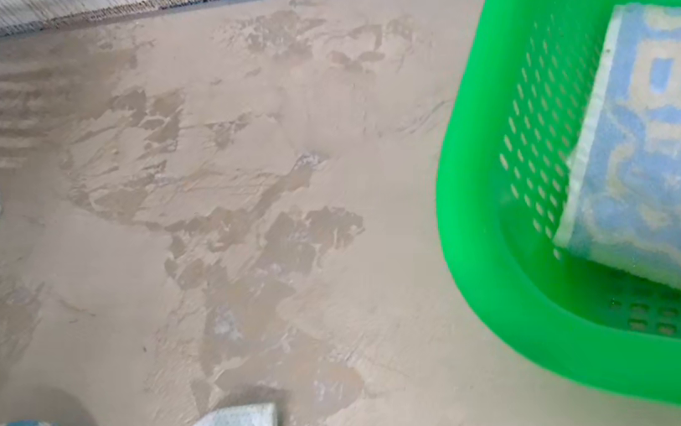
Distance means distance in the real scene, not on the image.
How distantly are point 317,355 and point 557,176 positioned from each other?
5.69 inches

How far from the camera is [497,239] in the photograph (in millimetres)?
169

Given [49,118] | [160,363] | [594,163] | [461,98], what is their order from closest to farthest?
[461,98]
[594,163]
[160,363]
[49,118]

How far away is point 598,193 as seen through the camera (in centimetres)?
21.2

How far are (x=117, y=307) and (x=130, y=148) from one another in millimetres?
117

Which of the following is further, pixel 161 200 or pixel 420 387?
pixel 161 200

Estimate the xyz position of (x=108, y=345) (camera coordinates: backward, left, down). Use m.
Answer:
(-0.354, 0.127, 0.072)

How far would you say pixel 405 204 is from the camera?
0.308 m

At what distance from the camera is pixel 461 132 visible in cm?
18.8

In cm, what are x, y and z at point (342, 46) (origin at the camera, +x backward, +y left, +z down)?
(-39.2, -0.5, -10.3)

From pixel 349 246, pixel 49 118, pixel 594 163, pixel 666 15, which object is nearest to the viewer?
pixel 594 163

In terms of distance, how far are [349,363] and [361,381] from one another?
1.1 cm

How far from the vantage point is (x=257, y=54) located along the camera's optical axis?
0.427m

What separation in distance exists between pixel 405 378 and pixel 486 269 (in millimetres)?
115

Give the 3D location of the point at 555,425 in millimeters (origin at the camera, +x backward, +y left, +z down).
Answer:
(-219, -89, 83)

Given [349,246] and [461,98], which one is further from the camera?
[349,246]

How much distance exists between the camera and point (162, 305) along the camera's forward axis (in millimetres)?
351

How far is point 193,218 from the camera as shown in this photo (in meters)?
0.375

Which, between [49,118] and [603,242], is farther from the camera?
[49,118]

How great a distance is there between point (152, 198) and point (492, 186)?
0.275 metres

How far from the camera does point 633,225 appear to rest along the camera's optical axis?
20.2 centimetres

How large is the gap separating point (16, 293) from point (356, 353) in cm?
24.9

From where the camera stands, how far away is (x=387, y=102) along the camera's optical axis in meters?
0.351
